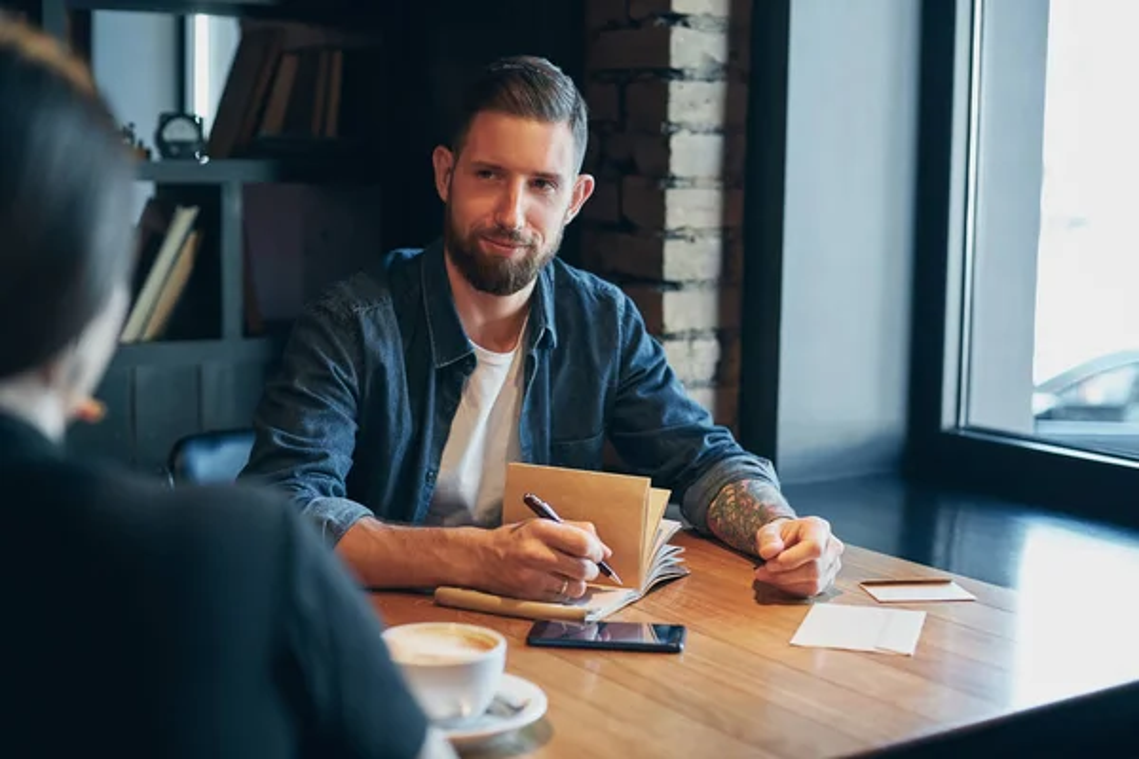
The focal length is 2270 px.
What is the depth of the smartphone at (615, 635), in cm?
201.1
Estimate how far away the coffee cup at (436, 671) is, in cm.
173.6
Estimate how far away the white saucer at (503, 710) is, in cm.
176.6
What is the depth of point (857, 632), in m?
2.077
